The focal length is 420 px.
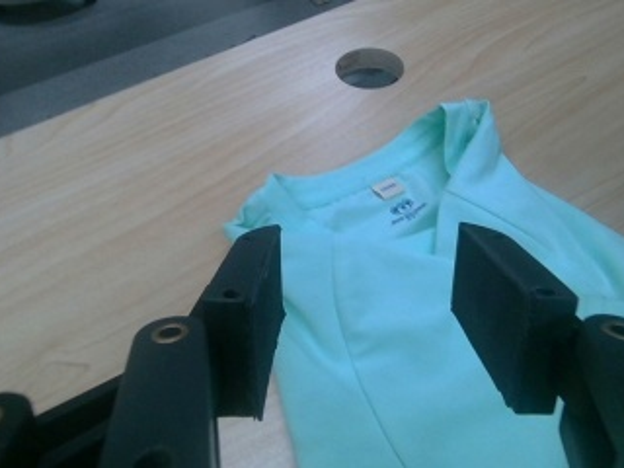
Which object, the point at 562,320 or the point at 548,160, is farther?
the point at 548,160

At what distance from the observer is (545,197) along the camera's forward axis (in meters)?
0.220

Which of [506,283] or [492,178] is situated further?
[492,178]

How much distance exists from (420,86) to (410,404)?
0.689 feet

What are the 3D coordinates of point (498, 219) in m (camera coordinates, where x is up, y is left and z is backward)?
(0.007, -0.089, -0.199)

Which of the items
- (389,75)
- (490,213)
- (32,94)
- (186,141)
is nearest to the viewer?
(490,213)

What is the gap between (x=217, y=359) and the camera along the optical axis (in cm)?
7.4

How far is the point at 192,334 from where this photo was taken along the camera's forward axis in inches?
2.67

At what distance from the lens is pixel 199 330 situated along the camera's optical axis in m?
0.069

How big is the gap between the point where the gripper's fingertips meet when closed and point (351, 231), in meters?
0.109

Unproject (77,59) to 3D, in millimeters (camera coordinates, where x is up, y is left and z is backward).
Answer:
(550, 739, -1349)

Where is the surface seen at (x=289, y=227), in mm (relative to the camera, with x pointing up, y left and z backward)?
(4, 12, -223)

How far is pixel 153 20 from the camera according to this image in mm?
1459

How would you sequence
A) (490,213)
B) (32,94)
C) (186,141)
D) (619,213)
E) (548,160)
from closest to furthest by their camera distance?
(490,213), (619,213), (548,160), (186,141), (32,94)

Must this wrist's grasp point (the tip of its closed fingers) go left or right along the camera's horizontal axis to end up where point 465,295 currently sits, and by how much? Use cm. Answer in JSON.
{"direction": "right", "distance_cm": 2.2}

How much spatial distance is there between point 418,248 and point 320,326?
0.207 ft

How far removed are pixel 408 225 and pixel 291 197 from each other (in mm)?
63

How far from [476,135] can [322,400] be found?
6.03 inches

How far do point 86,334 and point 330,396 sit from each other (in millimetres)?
118

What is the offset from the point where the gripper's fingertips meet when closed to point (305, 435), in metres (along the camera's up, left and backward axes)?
(-0.073, 0.016, -0.055)

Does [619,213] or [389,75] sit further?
[389,75]

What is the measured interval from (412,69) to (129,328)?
9.72 inches

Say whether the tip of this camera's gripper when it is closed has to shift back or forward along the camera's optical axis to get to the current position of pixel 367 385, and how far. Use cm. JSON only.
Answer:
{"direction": "forward", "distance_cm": 6.4}

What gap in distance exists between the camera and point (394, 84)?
0.292 metres

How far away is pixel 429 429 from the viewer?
0.165 m

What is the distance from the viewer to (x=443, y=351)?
0.183 meters

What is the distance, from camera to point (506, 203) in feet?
0.670
